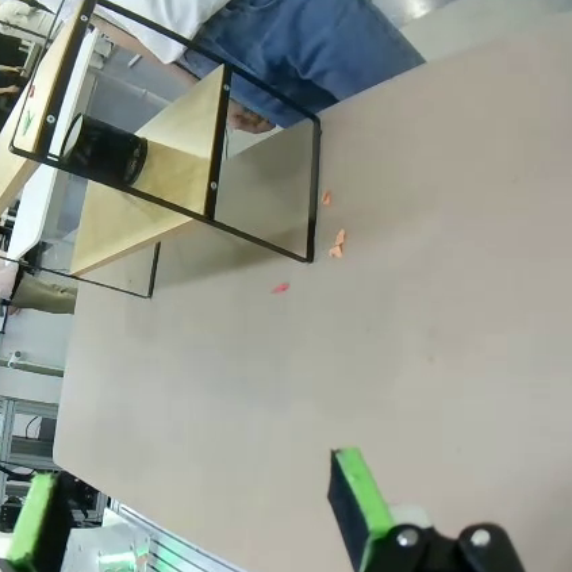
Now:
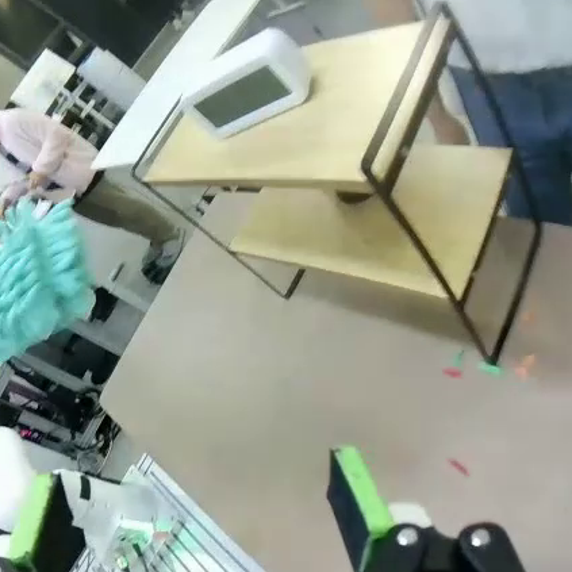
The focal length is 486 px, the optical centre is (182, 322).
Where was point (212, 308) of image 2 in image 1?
[106, 336]
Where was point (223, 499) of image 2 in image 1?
[152, 496]
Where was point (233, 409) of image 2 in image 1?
[138, 413]
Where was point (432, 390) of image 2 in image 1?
[270, 311]
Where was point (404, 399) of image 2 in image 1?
[252, 332]
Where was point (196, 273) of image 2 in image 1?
[90, 313]
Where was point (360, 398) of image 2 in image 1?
[220, 350]
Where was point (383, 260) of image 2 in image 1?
[154, 215]
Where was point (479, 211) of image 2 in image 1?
[206, 130]
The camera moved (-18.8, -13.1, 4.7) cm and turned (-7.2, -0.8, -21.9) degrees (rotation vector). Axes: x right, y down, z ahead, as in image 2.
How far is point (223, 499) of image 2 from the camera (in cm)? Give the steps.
Same point in image 1: (152, 496)
Lens distortion: too large to triangulate
Depth: about 73.7 cm
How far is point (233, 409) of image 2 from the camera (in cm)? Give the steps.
Same point in image 1: (138, 413)
Lens distortion: small
Without the rotation = (138, 413) rotated by (7.2, 0.8, 21.9) degrees = (126, 331)
Shift in x = 126 - 233 = -107 px
Pixels from centre = 126 - 182 = -56 px
Depth = (focal length * move right - pixels from centre * move ahead) / shift = (486 * (-18.8) - (-56) * 4.7) / (-107) = (-9136.8 - (-263.2)) / (-107) = -8873.6 / (-107) = 82.9 cm
